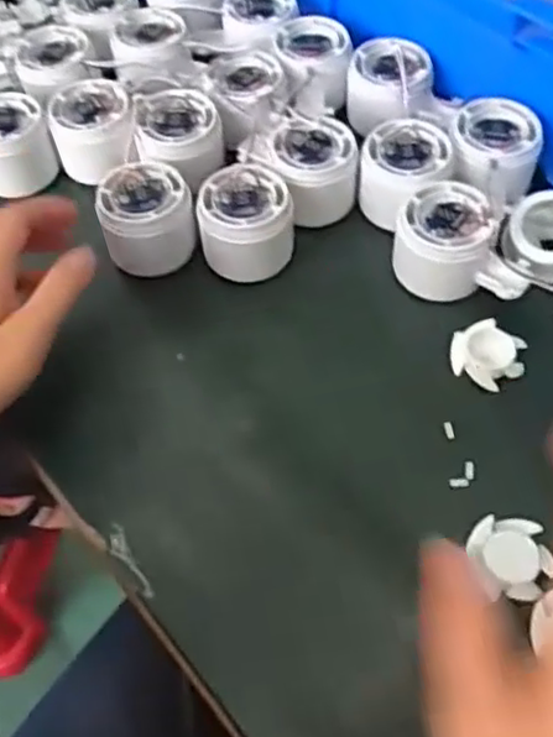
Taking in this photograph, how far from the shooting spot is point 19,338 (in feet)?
1.322

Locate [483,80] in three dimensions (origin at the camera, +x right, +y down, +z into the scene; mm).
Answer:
(141, -196, 537)

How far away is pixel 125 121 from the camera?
0.519 meters

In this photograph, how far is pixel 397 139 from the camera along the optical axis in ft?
1.662

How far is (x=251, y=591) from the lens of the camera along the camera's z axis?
0.432 m

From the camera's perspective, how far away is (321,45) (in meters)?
0.557

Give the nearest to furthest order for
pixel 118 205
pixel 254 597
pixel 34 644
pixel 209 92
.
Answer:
pixel 254 597, pixel 118 205, pixel 209 92, pixel 34 644

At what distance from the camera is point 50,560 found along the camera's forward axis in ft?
3.549

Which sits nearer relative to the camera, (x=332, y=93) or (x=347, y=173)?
(x=347, y=173)

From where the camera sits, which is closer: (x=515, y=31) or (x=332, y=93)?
(x=515, y=31)

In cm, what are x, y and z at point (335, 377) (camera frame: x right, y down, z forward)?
(3.6, 0.5, 48.2)

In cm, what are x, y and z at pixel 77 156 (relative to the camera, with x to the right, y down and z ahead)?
(-13.6, -14.5, 53.4)

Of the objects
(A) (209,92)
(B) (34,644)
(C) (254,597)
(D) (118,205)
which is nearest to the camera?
(C) (254,597)

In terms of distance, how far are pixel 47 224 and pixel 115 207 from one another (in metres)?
0.054

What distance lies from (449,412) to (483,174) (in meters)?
0.158

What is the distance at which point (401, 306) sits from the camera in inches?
19.64

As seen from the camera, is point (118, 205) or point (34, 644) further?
point (34, 644)

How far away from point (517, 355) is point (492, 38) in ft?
0.661

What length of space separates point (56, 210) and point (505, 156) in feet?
0.903

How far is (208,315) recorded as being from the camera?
50.2cm

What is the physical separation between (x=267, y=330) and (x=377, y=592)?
0.557ft

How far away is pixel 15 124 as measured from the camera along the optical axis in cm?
52.9

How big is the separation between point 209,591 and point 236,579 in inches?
0.62
